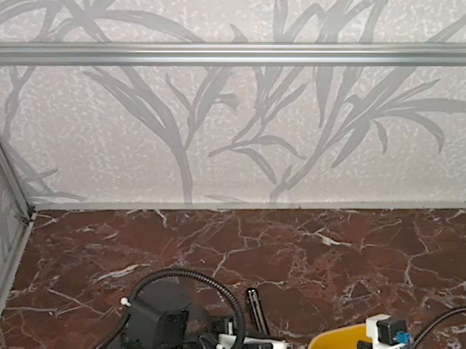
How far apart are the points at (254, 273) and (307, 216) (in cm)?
21.1
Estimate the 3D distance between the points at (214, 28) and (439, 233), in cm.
65.8
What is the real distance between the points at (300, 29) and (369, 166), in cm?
37.5
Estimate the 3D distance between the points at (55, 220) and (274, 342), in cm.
78.6
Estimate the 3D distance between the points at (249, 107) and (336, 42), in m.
0.213
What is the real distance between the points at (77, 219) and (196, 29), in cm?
52.5
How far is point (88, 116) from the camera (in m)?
1.086
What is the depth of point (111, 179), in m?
1.219
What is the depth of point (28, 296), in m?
1.082
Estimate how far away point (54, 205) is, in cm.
127.2
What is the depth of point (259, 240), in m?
1.183
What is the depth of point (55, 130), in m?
1.109
